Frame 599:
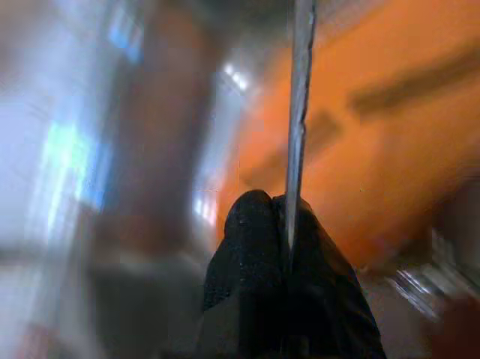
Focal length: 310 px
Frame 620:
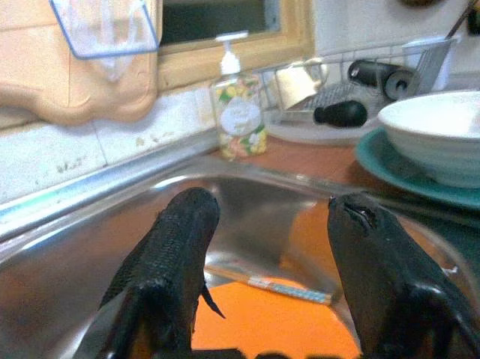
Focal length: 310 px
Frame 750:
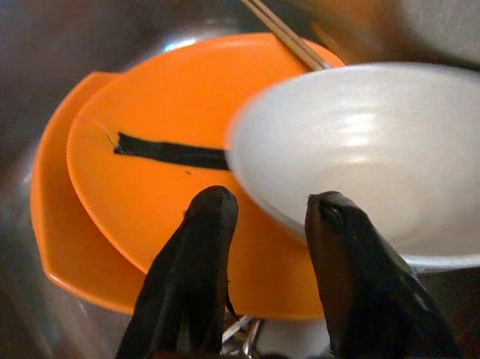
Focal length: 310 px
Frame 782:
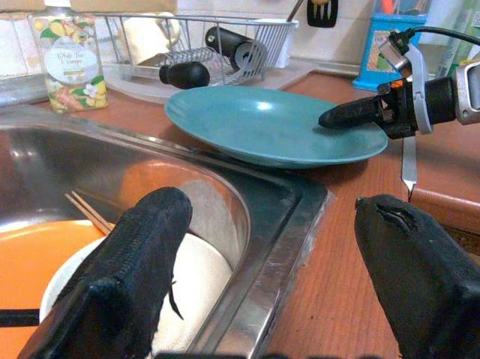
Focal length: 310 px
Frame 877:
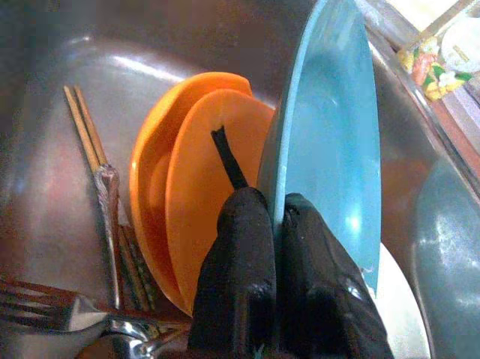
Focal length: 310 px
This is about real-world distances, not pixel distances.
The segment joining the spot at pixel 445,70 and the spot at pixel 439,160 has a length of 14 cm.
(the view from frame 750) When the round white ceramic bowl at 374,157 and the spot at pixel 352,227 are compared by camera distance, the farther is the round white ceramic bowl at 374,157.
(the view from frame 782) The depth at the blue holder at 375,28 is 60 cm.
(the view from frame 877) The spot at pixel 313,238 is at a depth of 7 cm.
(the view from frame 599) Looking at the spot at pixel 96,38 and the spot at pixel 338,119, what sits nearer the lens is the spot at pixel 338,119.
